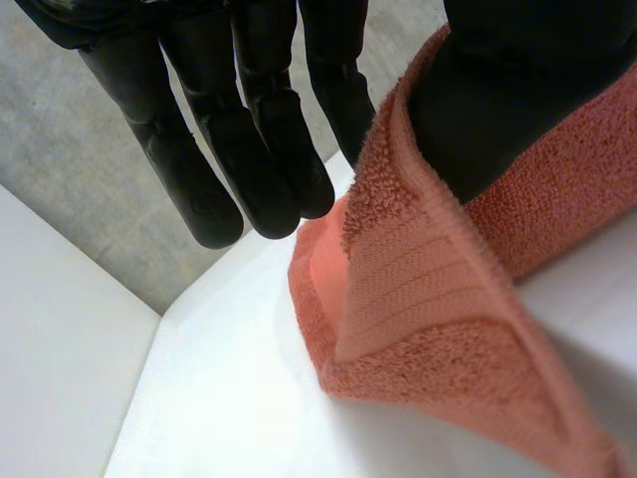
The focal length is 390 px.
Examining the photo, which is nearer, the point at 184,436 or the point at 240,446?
the point at 240,446

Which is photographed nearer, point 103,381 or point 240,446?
point 240,446

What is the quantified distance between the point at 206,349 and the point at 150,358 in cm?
16.3

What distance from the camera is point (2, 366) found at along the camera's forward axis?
36.1 centimetres

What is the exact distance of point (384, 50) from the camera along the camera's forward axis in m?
0.633

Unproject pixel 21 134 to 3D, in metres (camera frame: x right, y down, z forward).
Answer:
(-0.429, -0.155, 0.557)

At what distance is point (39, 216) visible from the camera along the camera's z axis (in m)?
0.590

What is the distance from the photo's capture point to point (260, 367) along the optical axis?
29.2 centimetres

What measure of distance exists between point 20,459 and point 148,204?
0.389m

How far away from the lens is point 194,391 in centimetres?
34.4

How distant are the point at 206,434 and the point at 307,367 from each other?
0.094m

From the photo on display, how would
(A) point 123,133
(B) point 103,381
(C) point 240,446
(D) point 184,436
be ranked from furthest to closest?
(A) point 123,133 > (B) point 103,381 > (D) point 184,436 > (C) point 240,446

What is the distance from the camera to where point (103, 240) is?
62.1 cm

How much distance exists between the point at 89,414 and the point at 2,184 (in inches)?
15.33

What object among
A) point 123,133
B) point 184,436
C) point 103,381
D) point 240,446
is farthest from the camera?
point 123,133

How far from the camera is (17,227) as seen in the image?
1.714 feet

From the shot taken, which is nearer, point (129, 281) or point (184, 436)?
point (184, 436)

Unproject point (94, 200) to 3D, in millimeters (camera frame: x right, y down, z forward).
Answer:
(-350, -65, 602)

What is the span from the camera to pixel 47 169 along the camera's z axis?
22.70 inches

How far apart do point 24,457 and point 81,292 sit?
0.845 feet

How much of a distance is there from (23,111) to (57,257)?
8.43 inches

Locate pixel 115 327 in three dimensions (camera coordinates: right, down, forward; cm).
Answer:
(-28.0, 11.7, 53.3)

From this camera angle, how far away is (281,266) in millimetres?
430
